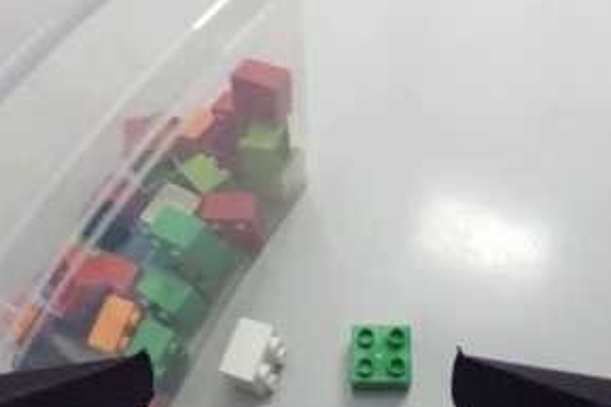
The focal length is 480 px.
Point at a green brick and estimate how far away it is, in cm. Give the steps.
Location: (378, 342)
Endpoints: (351, 357), (410, 357)
Size in the image = 410 − 351 = 59 px
Actual size ≈ 3.1 cm
Depth = focal length × actual size / size in the image = 480 × 3.1 / 59 = 25.2 cm
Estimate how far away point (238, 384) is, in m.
0.254
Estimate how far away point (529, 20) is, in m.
0.404
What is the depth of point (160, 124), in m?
0.144
